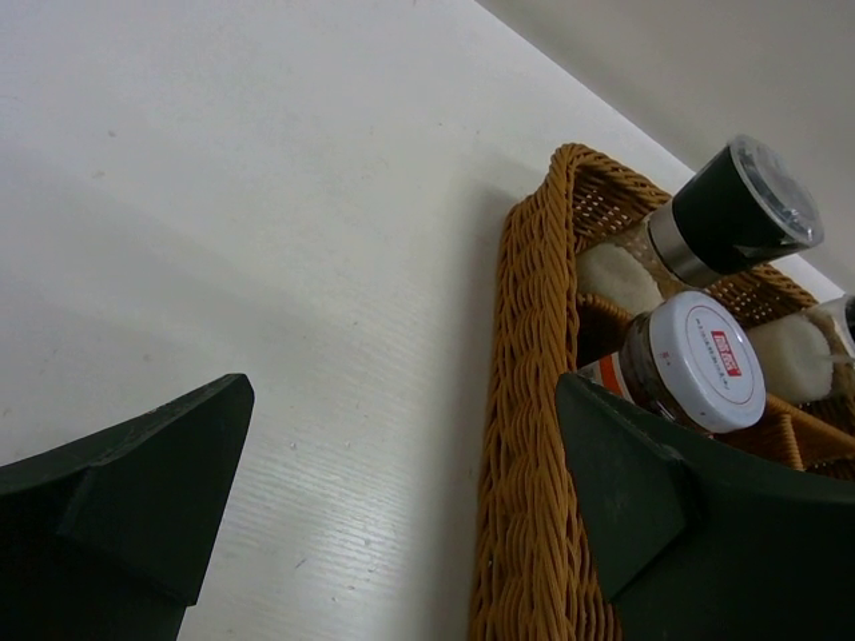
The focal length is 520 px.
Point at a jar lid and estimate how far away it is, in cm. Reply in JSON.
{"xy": [708, 366], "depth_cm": 21.0}
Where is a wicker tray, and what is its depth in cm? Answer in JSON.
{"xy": [536, 590], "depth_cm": 18.8}
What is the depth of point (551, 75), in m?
0.483
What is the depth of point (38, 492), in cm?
6.9
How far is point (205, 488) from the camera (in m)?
0.120
